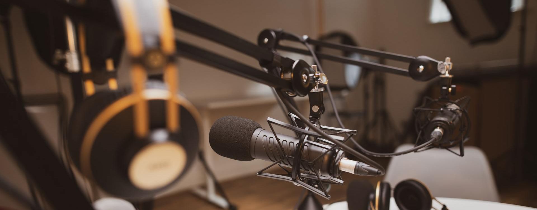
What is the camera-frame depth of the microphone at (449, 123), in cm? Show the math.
Edges: (415, 122), (469, 122)
True size across the line of sight ~ 11.8 cm
Size in the image = 469 - 415 = 54 px
Focal length ~ 320 px
Depth = focal length * true size / size in the image = 320 * 11.8 / 54 = 69.9 cm
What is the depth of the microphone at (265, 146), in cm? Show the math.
Edges: (209, 131), (380, 174)
True size across the line of sight ~ 27.9 cm
Size in the image = sqrt((380 - 209)**2 + (174 - 131)**2) = 176 px
Depth = focal length * true size / size in the image = 320 * 27.9 / 176 = 50.7 cm
